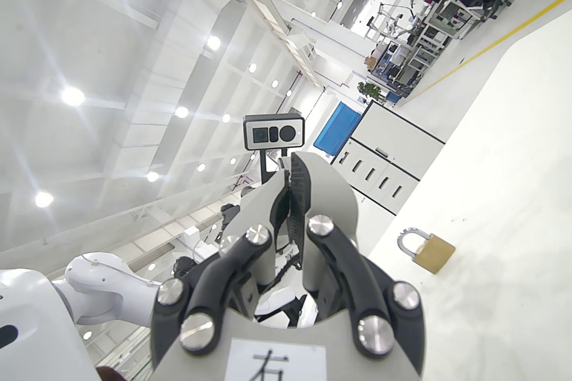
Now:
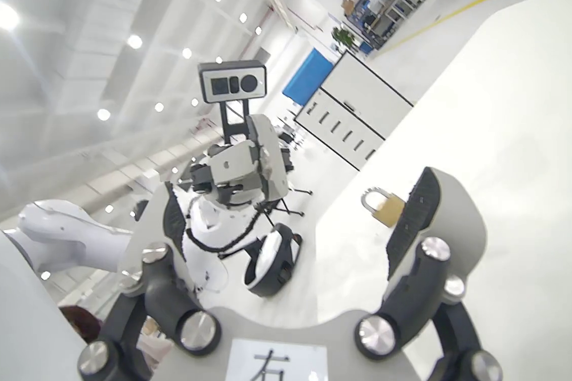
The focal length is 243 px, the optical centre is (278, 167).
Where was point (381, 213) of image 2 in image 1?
[421, 257]
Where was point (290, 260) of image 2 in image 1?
hidden
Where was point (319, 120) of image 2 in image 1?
[352, 168]
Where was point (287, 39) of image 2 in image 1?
[316, 97]
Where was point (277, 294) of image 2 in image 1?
hidden
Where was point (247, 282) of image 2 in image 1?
hidden
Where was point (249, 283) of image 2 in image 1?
hidden
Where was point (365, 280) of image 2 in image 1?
hidden
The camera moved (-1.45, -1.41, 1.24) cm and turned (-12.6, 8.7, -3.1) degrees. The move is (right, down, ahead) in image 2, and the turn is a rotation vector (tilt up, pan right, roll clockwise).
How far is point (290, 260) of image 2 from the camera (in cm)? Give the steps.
In image 1: hidden, so can't triangulate
Depth by eye ≈ 223.1 cm
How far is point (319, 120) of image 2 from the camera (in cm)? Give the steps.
In image 1: (352, 168)
Lens distortion: small
Corrected for the turn = (352, 168) rotated by (12.6, -8.7, 3.1) degrees = (315, 118)
Shift in x = 315 − 319 = -4 px, too small to triangulate
Depth by eye ≈ 211.7 cm
